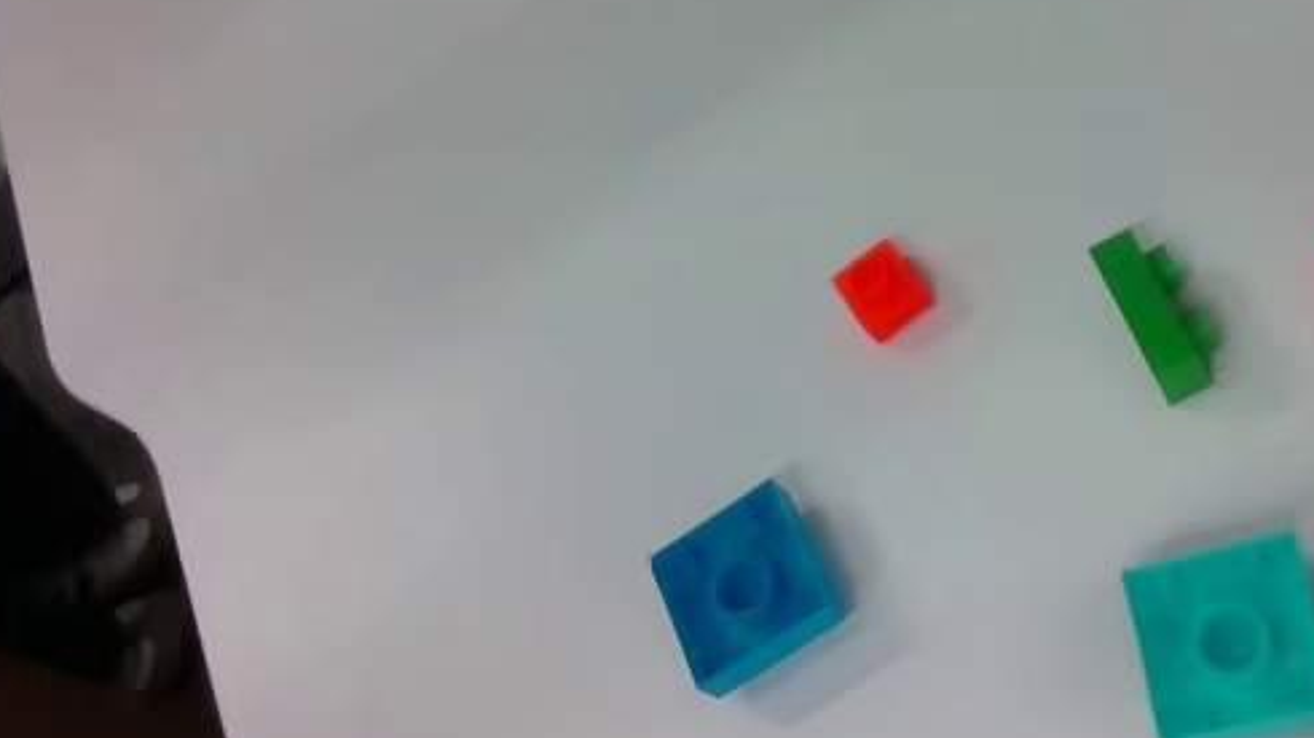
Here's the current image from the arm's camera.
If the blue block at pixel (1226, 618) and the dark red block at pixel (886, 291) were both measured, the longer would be the blue block.
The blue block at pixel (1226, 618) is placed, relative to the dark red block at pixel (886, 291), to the right in this shot.
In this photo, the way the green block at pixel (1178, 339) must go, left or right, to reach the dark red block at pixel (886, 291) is left.
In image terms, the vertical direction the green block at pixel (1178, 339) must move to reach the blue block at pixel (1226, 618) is down.
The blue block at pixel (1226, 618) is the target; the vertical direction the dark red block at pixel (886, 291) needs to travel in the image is down.
